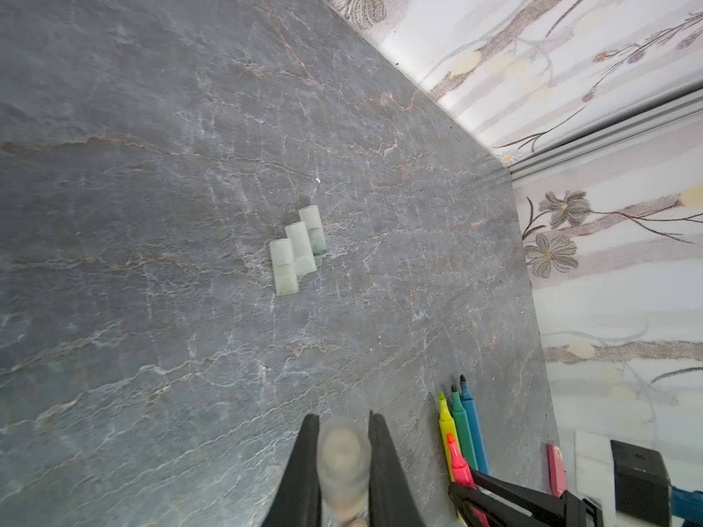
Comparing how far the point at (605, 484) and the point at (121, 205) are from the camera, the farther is the point at (605, 484).
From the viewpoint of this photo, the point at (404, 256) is 324 mm away.
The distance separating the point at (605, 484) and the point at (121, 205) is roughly 328 mm.
